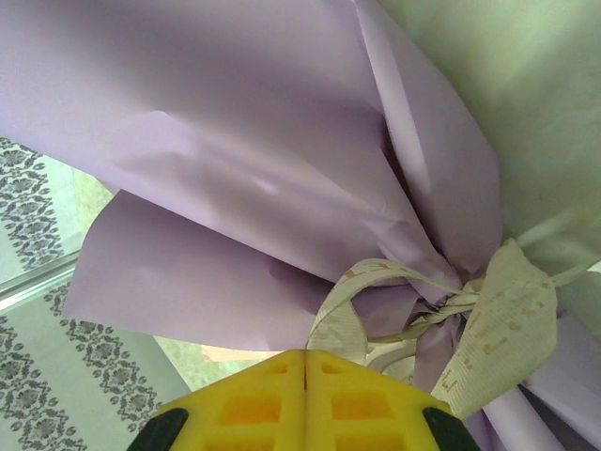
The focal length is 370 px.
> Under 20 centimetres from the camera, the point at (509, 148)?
Yes.
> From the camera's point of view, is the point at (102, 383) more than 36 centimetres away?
Yes.
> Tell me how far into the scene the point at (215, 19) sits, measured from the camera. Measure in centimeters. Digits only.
10.8
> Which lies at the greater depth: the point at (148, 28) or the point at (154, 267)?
point at (154, 267)
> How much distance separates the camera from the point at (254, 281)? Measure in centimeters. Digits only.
14.2
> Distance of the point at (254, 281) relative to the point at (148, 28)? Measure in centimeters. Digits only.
9.0
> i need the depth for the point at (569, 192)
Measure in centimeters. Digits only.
13.2
